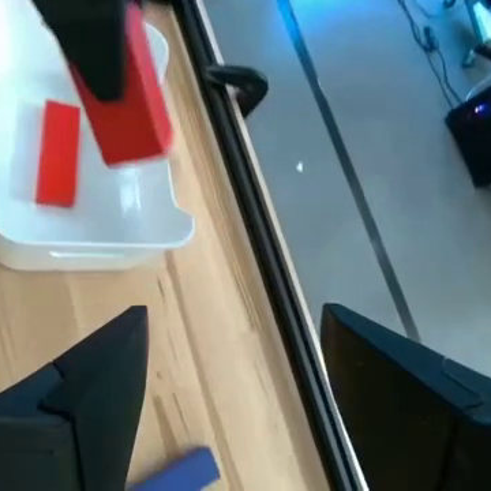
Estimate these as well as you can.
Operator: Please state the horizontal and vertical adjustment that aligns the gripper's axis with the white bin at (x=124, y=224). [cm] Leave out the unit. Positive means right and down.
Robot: [-7.6, 6.1]
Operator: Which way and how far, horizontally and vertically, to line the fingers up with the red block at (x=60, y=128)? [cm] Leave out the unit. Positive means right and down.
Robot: [-12.7, -1.9]
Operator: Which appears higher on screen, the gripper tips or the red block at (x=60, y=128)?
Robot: the red block at (x=60, y=128)
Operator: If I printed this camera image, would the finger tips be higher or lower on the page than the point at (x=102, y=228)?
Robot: lower
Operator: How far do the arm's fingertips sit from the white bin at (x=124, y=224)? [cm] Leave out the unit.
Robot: 28.8
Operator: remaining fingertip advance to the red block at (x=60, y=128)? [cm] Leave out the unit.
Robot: 28.3
